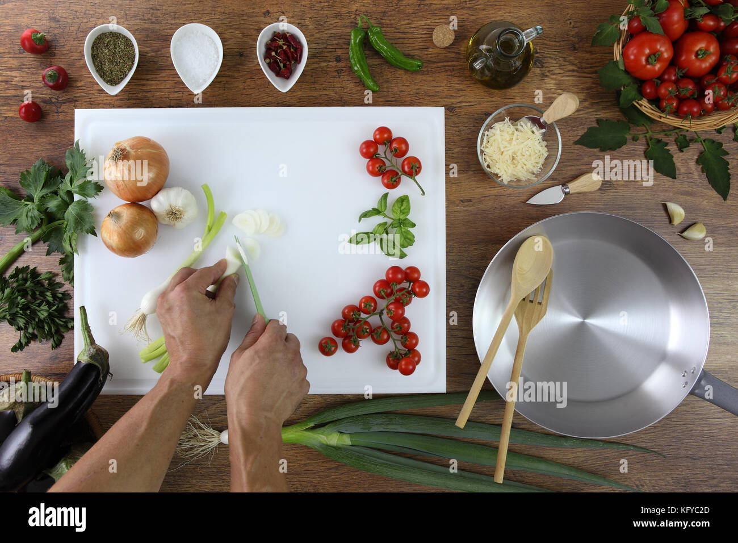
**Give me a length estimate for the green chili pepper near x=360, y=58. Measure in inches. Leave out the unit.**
3.7

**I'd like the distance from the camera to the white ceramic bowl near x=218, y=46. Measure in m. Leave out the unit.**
0.658

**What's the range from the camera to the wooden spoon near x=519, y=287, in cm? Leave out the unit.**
63.4

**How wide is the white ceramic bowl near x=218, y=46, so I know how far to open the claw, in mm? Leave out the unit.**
67

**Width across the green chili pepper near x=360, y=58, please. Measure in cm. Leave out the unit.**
2.1

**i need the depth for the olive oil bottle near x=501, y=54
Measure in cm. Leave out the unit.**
62.8

